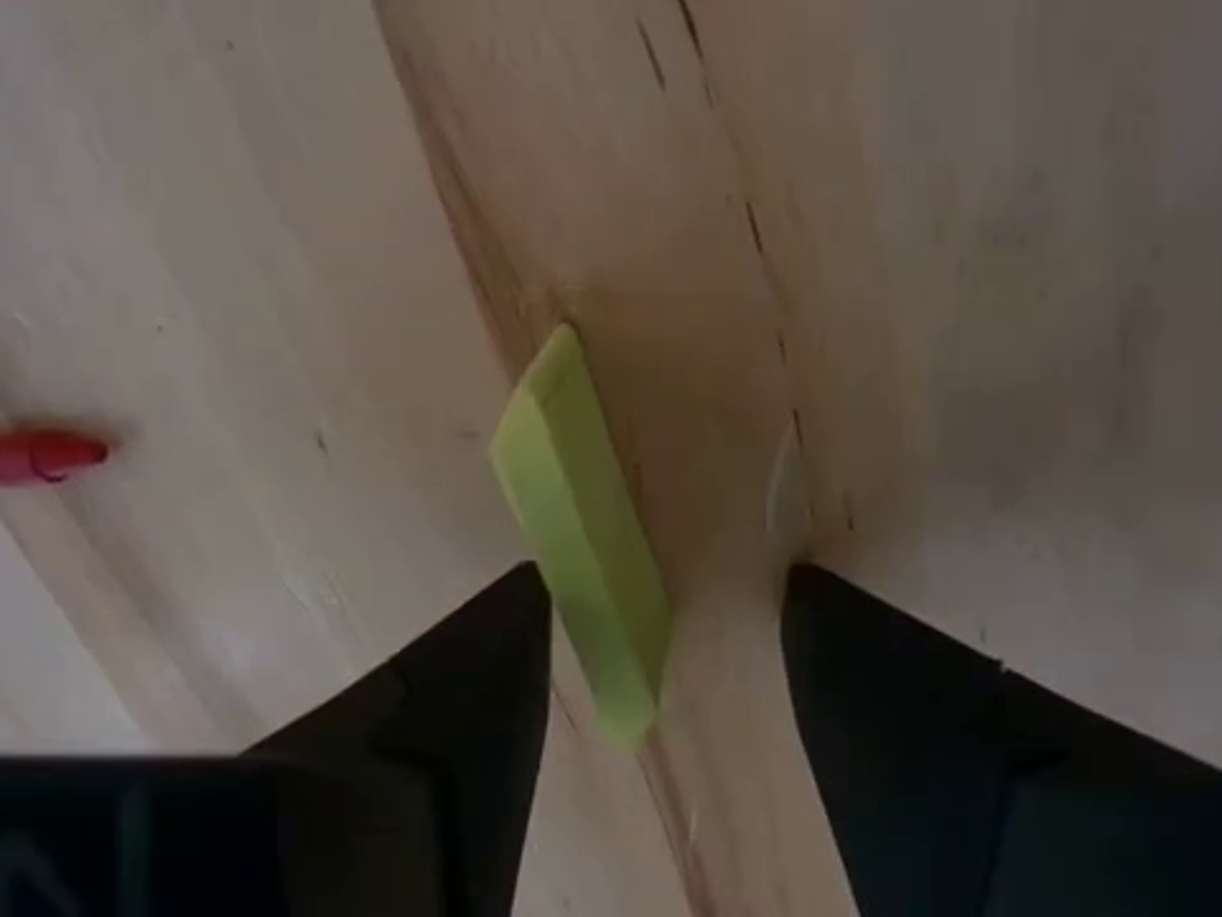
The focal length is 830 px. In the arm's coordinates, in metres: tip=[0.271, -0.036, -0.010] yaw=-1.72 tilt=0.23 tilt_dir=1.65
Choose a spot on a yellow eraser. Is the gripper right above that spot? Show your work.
Yellow eraser: pixel (556, 459)
Spot straight below the gripper: (685, 609)
Gap right in the image ~ -0.012 m
Gap up in the image ~ 0.026 m
Image right, in the arm's axes = (cos(yaw), sin(yaw)) = (cos(-1.72), sin(-1.72)) = (-0.149, -0.989)
Image up, in the arm's axes = (-sin(yaw), cos(yaw)) = (0.989, -0.149)
Move = gap right * image right + gap up * image up = -0.012 * (-0.149, -0.989) + 0.026 * (0.989, -0.149) = (0.028, 0.008) m
Goal = tip + move = (0.271, -0.036) + (0.028, 0.008) = (0.299, -0.028) m
Distance to move = sqrt(0.028**2 + 0.008**2) = 0.029 m
Lined up (within 0.02 m)? 0.029 >= 0.02, so no
